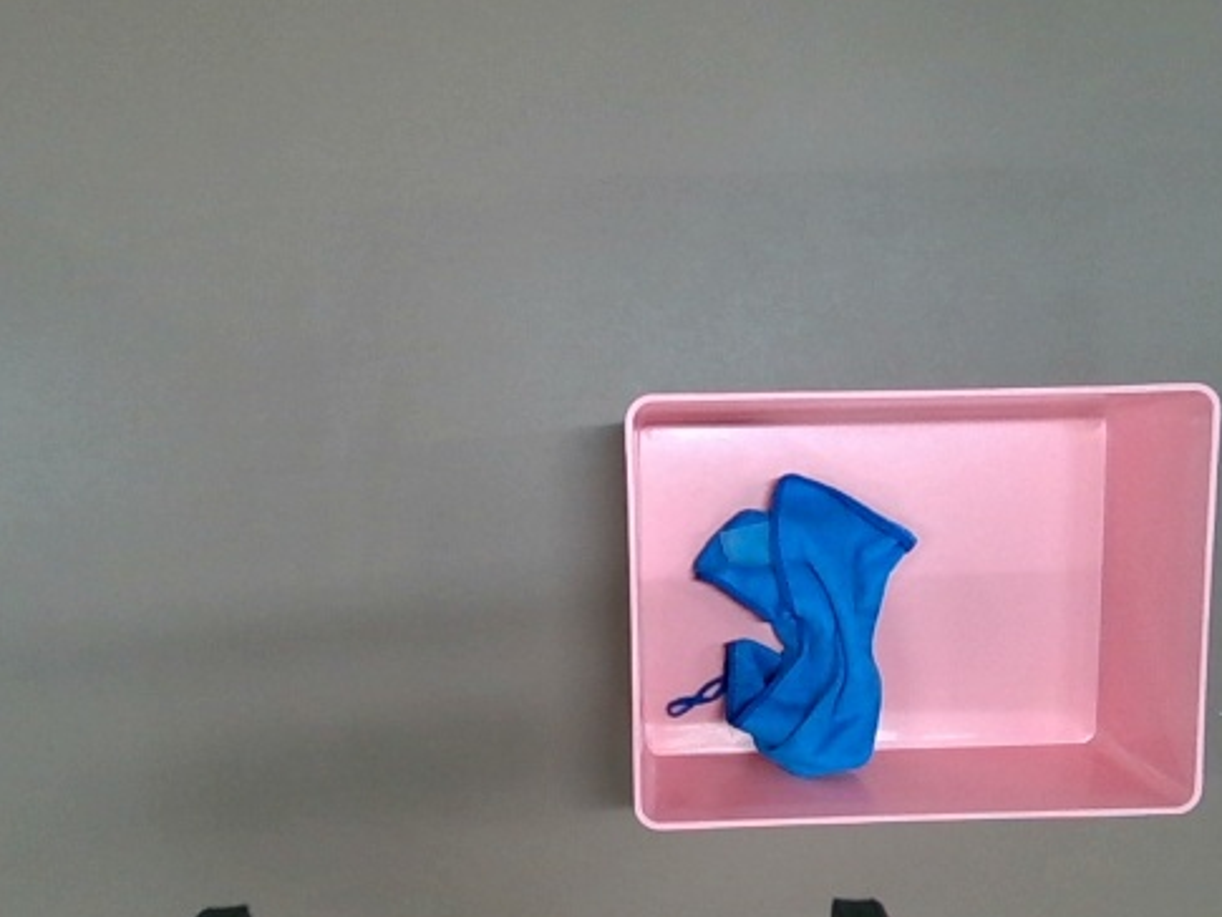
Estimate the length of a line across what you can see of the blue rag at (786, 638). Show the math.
Physical size ≈ 17.3 cm
Edges: (764, 755), (817, 483)
Size in pixels = √((817 − 764)² + (755 − 483)²) = 277 px
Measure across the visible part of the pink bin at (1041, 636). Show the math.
Physical size ≈ 33.4 cm
Edges: (632, 613), (1207, 599)
Size in pixels = √((1207 − 632)² + (613 − 599)²) = 575 px
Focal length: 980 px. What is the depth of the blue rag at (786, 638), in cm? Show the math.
Depth = focal length × physical size / size in pixels = 980 × 17.3 / 277 = 61.2 cm
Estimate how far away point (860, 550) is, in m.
0.606
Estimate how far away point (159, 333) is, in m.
0.608
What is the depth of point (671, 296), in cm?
60.7
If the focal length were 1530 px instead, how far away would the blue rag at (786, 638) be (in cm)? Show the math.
Depth = focal length × physical size / size in pixels = 1530 × 17.3 / 277 = 95.6 cm
